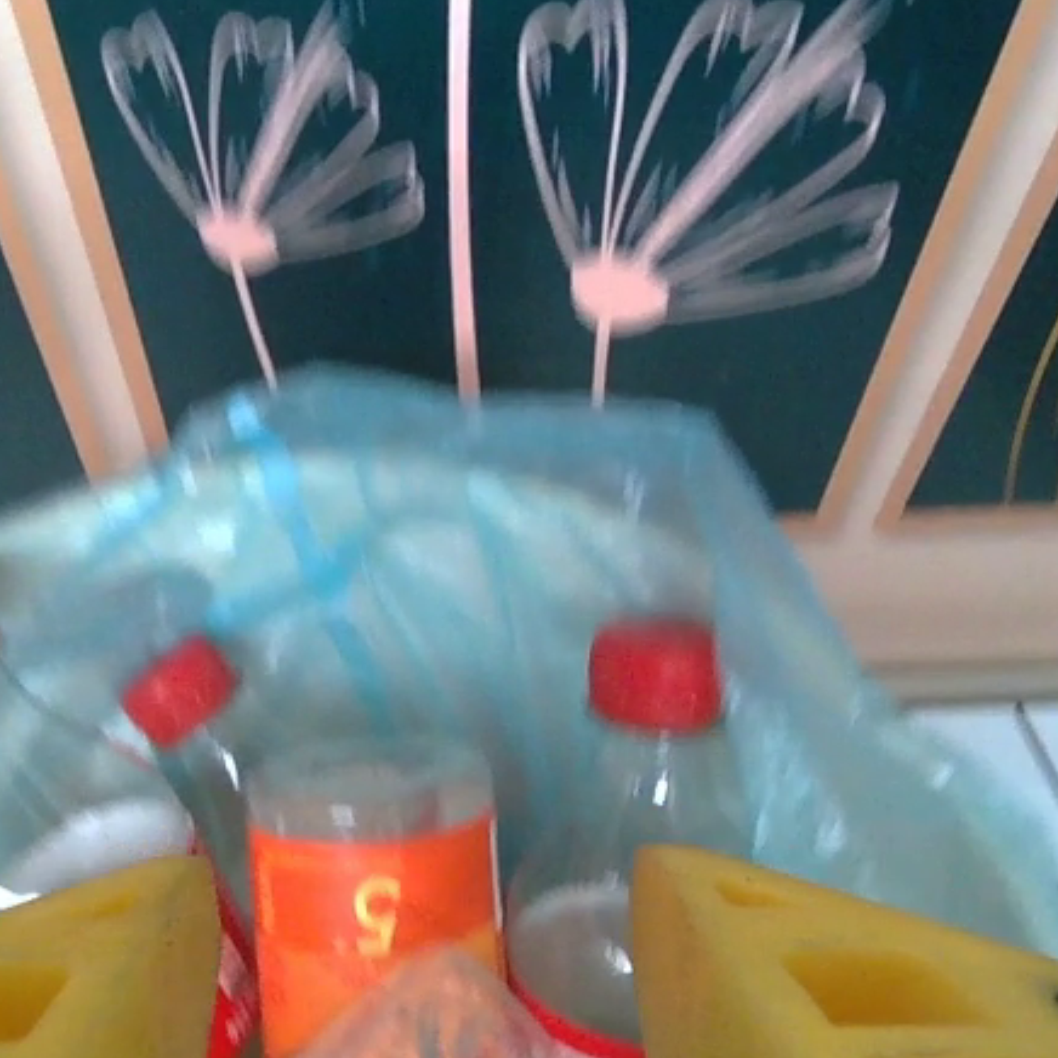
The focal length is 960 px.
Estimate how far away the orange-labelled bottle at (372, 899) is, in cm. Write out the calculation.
Real size ≈ 5.3 cm
Edge pixels: (254, 907), (496, 892)
Apparent size = √((496 − 254)² + (907 − 892)²) = 242 px
Distance = focal length × real size / apparent size = 960 × 5.3 / 242 = 21.0 cm
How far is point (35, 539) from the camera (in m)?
0.225
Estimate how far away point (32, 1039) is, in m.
0.060
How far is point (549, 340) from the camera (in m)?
0.395
